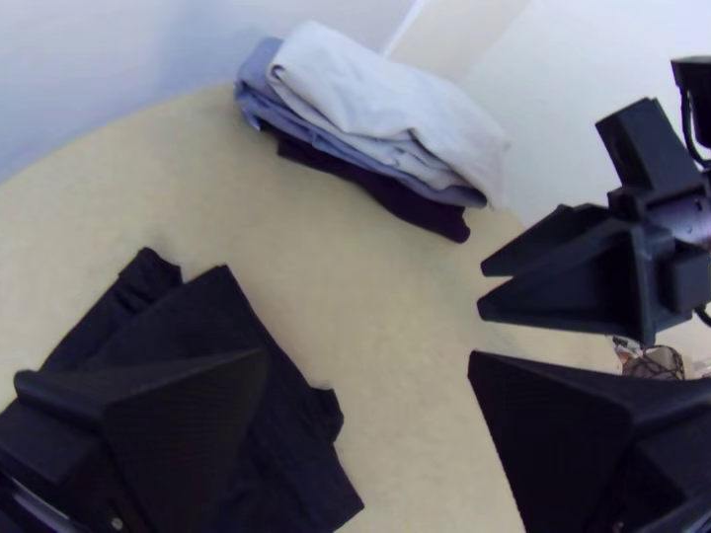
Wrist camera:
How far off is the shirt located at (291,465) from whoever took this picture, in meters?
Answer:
0.193m
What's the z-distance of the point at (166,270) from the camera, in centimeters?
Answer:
21.8cm
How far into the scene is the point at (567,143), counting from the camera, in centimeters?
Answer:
127.5cm
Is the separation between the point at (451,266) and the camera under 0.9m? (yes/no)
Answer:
Yes
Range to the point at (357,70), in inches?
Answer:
12.6in
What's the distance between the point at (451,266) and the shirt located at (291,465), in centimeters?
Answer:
27.1cm
